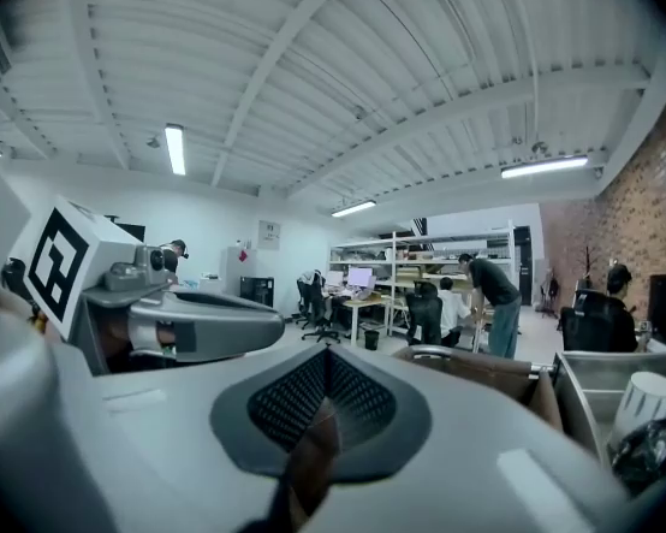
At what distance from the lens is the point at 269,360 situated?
8.9cm

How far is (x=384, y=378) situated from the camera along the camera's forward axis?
75 mm

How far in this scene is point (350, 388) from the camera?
91 mm

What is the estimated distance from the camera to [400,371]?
0.264 feet

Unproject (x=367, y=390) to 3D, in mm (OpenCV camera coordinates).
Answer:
(16, 60, 79)

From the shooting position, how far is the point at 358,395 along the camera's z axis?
3.33 inches

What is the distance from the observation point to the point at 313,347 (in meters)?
0.107

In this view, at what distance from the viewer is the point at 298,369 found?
87 millimetres

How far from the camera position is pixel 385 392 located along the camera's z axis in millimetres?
69

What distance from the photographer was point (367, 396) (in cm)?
7.9

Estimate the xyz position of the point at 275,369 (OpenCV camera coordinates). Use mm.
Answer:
(-27, 50, 81)

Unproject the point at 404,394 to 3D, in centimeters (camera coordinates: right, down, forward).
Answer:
(2.8, 5.2, 6.3)
